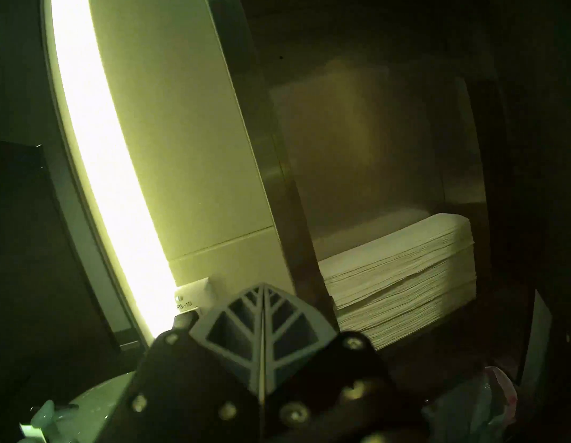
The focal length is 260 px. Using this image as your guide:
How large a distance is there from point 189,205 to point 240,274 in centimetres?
9.4

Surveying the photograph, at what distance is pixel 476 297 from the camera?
39.2 centimetres

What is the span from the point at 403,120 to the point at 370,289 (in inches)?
10.47

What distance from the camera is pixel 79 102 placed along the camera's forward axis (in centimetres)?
20.5

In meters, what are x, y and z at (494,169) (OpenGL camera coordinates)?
(0.307, 0.074, -0.352)

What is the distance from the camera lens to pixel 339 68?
1.207 ft

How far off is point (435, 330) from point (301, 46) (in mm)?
468

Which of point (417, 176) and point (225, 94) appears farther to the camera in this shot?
point (417, 176)

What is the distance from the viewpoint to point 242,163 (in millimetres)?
266

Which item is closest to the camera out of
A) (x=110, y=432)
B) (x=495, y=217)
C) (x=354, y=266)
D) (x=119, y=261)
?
(x=110, y=432)

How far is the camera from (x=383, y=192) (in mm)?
412

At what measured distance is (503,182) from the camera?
14.13 inches

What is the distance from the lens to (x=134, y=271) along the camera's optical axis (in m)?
0.24

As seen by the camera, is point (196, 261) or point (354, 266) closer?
point (196, 261)

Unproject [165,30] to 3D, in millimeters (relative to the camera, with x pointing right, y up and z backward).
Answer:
(-121, 197, -229)

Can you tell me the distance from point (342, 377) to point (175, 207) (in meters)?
0.24

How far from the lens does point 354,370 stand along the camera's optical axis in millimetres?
67

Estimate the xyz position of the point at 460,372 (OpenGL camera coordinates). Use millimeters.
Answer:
(370, -315, -490)

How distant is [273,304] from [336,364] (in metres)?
0.04

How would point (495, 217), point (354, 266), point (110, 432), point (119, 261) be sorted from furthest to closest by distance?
point (495, 217)
point (354, 266)
point (119, 261)
point (110, 432)

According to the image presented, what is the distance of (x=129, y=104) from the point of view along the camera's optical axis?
23.3 cm

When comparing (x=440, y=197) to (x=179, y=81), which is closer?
(x=179, y=81)
